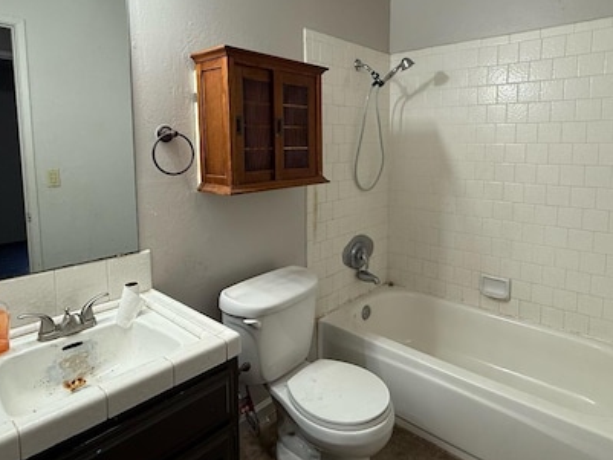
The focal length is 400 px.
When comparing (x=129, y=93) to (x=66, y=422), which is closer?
(x=66, y=422)

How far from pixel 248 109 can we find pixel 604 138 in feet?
5.51

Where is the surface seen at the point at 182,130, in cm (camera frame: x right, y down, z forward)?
(-48, -40, 155)

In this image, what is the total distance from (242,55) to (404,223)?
62.1 inches

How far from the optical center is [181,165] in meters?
1.57

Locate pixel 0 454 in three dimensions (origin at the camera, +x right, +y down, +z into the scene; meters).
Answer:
(-0.56, 0.40, 0.82)

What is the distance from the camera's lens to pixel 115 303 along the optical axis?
4.77 ft

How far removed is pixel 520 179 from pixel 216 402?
1.82 metres

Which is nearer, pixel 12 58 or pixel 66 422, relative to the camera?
pixel 66 422

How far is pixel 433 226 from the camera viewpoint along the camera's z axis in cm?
245

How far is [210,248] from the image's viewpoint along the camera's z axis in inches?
67.9

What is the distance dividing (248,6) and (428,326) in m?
2.08

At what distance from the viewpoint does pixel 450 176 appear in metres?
2.32

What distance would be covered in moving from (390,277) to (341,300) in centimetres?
50

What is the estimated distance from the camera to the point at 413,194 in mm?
2502

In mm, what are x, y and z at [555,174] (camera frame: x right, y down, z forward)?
(1291, -291, 1944)

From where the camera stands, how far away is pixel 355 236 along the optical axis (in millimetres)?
2421

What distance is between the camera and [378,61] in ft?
7.65

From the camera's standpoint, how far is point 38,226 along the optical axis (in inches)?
51.0

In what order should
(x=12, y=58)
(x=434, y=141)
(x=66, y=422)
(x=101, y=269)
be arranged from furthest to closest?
(x=434, y=141), (x=101, y=269), (x=12, y=58), (x=66, y=422)

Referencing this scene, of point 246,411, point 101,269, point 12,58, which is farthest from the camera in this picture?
point 246,411

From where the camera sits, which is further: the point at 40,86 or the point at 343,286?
the point at 343,286

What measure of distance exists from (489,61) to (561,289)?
4.19ft
